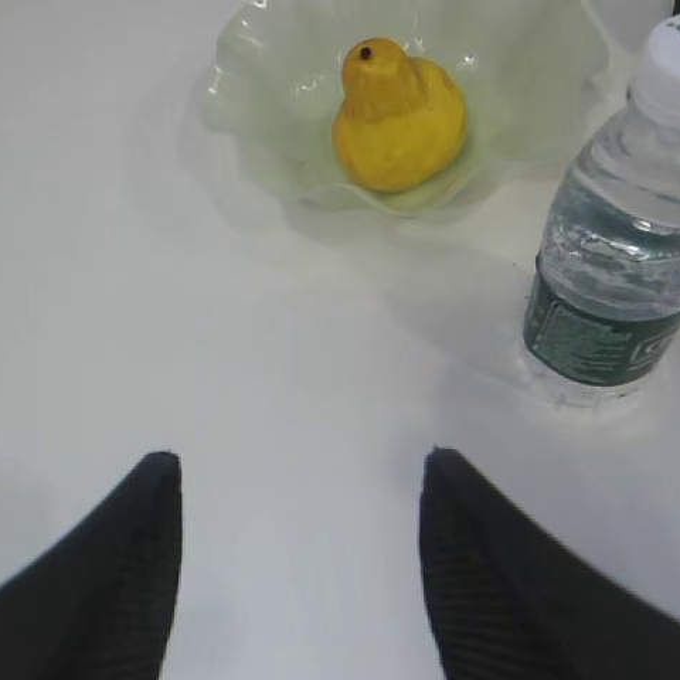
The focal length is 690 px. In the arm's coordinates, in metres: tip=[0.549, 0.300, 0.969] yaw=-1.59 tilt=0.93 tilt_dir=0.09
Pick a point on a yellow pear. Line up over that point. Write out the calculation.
Yellow pear: at (398, 116)
Going straight down, the gripper lands at: (359, 650)
Gap right in the picture ≈ 0.034 m
Gap up in the picture ≈ 0.243 m
Picture right, in the arm's axes = (cos(yaw), sin(yaw)) = (cos(-1.59), sin(-1.59)) = (-0.019, -1.000)
Picture up, in the arm's axes = (-sin(yaw), cos(yaw)) = (1.000, -0.019)
Move = gap right × picture right + gap up × picture up = 0.034 × (-0.019, -1.000) + 0.243 × (1.000, -0.019) = (0.242, -0.039) m
Goal = tip + move = (0.549, 0.300) + (0.242, -0.039) = (0.791, 0.261) m
Distance to move = √(0.242² + (-0.039)²) = 0.245 m
Lined up already (within 0.02 m)? 0.245 ≥ 0.02, so no
